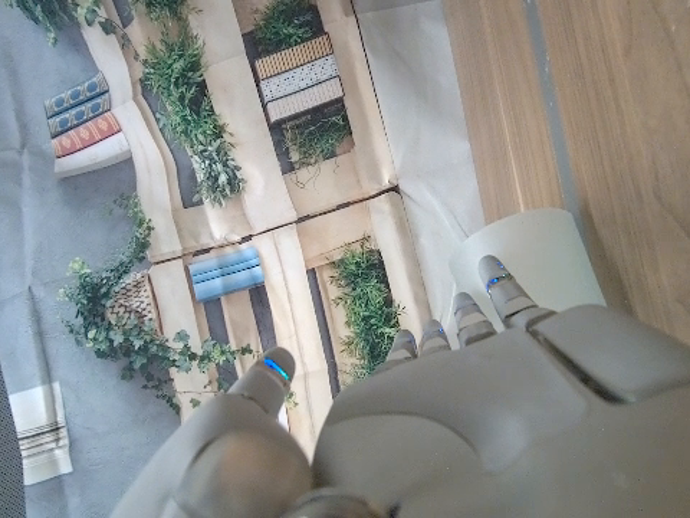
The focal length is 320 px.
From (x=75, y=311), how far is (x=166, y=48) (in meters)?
0.422

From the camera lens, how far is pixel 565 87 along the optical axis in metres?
0.194

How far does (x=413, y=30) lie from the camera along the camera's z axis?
0.506 m

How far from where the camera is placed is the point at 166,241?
59.3 centimetres

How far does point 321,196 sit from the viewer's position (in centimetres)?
54.4

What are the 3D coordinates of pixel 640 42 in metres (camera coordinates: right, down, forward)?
(0.130, -0.088, 0.128)

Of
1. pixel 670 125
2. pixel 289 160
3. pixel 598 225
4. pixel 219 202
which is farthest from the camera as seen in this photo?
pixel 219 202

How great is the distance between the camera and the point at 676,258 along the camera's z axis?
124 millimetres

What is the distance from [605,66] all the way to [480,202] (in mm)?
330

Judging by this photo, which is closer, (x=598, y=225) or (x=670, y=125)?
(x=670, y=125)

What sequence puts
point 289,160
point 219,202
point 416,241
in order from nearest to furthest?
point 416,241 < point 289,160 < point 219,202

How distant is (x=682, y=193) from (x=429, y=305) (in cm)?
38.2

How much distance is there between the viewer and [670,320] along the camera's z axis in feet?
0.433

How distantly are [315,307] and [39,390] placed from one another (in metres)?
0.466

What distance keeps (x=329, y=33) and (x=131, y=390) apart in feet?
2.026

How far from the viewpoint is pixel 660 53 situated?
119 millimetres

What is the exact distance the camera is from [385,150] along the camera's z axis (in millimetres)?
517

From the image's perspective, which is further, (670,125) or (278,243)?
(278,243)

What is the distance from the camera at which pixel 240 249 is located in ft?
1.923

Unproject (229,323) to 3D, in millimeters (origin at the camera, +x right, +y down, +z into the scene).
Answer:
(-193, 102, 573)

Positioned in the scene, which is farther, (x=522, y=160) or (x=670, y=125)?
(x=522, y=160)

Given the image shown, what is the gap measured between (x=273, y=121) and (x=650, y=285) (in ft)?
1.726

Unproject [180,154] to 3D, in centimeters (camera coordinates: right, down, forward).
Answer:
(-27.7, -16.3, 59.9)
